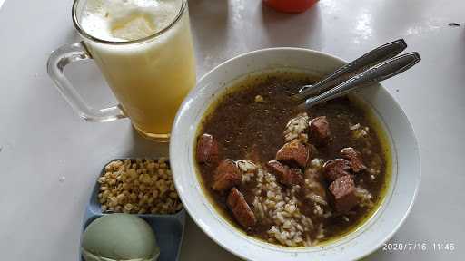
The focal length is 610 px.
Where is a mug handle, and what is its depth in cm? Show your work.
Position in the image: (70, 90)
Edges: (55, 50), (103, 121)
Span in pixels = √((103 − 55)² + (121 − 50)²) = 86 px
Physical span ≈ 6.9 cm
Distance = focal length × physical span ÷ span in pixels = 610 × 6.9 ÷ 86 = 48.9 cm
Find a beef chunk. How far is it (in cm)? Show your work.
Position in the image: (241, 208)
Edges: (231, 189), (251, 227)
Span in pixels = √((251 − 231)² + (227 − 189)²) = 43 px
Physical span ≈ 3.2 cm
Distance = focal length × physical span ÷ span in pixels = 610 × 3.2 ÷ 43 = 45.4 cm
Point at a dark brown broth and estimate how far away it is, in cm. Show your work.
Position in the image: (267, 137)
Edges: (209, 111), (385, 173)
Span in pixels = √((385 − 209)² + (173 − 111)²) = 187 px
Physical span ≈ 15.5 cm
Distance = focal length × physical span ÷ span in pixels = 610 × 15.5 ÷ 187 = 50.6 cm
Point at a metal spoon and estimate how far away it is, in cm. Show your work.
Position in the image: (366, 78)
Edges: (300, 107), (419, 55)
Span in pixels = √((419 − 300)² + (107 − 55)²) = 130 px
Physical span ≈ 10.4 cm
Distance = focal length × physical span ÷ span in pixels = 610 × 10.4 ÷ 130 = 48.8 cm
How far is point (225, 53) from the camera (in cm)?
59.2
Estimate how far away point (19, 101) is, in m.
0.58
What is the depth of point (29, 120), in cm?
56.2
